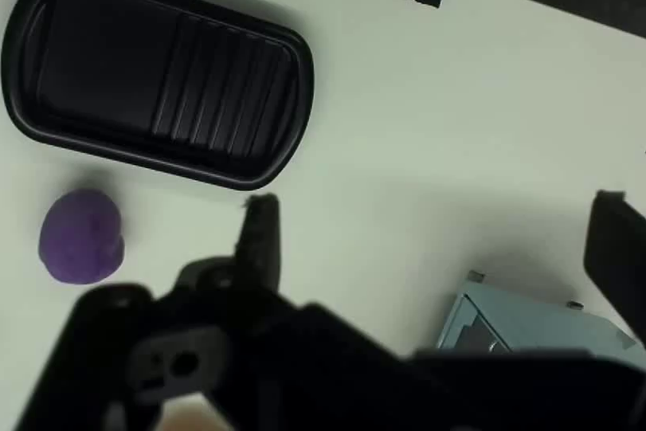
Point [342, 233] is 0 cm above the tabletop.
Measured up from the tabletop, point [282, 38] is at 3 cm.
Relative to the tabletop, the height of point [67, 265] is 7 cm.
